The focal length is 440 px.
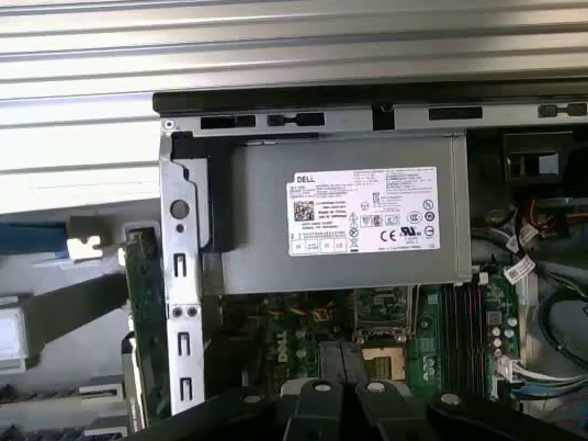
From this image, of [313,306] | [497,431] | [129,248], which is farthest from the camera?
[313,306]

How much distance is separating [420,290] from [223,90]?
0.238m

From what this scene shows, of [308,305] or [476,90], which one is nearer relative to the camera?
[476,90]

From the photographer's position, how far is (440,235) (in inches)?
8.71

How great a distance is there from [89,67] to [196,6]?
0.355ft

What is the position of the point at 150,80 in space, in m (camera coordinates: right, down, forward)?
(-0.125, -0.122, 0.381)

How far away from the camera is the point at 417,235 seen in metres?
0.222

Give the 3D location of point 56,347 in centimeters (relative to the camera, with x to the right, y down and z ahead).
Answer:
(-20.6, 11.0, 38.0)

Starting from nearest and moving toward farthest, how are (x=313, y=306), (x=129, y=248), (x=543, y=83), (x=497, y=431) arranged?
(x=497, y=431), (x=543, y=83), (x=129, y=248), (x=313, y=306)

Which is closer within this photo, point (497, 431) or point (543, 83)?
point (497, 431)

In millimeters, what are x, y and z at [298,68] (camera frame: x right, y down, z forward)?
(4, -131, 375)

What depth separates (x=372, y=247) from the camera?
0.222 metres

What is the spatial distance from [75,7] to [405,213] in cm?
34.8

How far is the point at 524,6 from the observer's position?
36.4cm

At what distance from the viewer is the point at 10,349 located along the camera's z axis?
241 millimetres

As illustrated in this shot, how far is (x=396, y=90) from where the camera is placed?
0.692 ft

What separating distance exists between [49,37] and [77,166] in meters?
0.115

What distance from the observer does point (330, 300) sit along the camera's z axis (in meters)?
0.361

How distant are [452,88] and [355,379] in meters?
0.153

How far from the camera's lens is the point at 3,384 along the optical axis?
1.252 feet

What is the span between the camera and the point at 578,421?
36.0 centimetres

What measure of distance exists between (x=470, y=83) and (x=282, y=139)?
9.8 centimetres

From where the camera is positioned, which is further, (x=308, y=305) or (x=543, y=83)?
(x=308, y=305)
